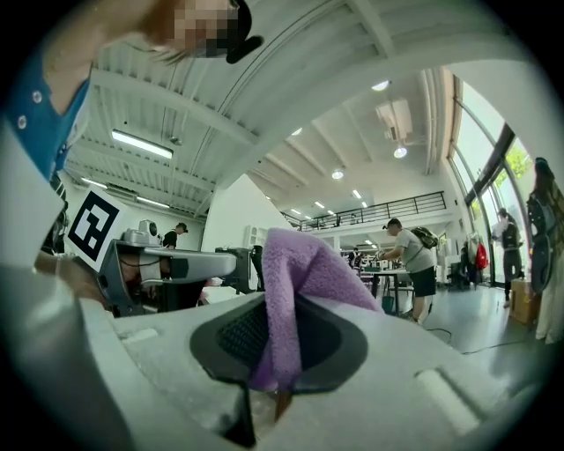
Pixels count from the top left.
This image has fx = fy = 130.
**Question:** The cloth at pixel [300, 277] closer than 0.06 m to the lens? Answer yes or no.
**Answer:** no

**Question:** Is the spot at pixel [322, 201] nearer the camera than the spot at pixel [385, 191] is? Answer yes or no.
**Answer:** no

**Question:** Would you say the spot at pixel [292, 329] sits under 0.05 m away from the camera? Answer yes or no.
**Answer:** no

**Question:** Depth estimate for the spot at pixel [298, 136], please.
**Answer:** 3.90 m or so.

